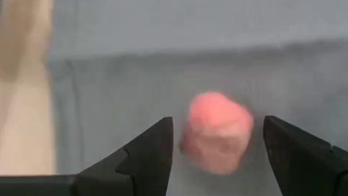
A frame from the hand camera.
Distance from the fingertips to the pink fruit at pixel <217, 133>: 0.006 m.
